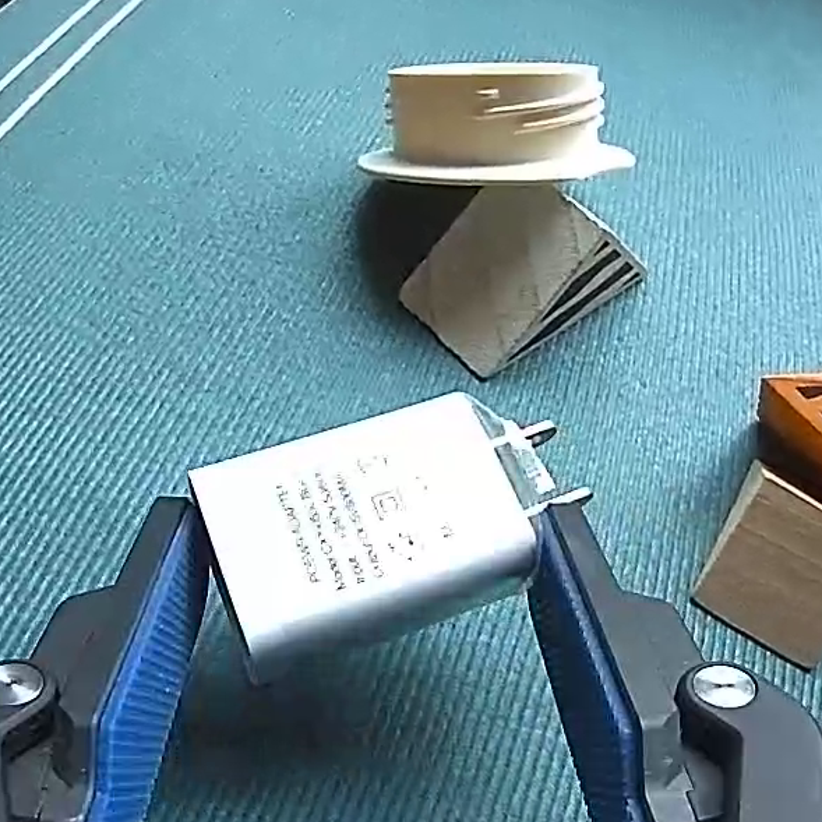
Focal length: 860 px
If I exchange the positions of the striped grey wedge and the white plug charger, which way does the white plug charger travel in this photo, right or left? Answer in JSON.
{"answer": "right"}

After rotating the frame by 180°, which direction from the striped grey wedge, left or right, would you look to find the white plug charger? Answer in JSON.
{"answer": "right"}

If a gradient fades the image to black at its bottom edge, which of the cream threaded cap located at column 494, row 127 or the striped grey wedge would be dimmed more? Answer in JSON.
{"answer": "the striped grey wedge"}

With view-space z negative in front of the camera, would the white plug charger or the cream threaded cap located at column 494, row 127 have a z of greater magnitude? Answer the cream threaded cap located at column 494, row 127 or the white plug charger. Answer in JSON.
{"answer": "the cream threaded cap"}

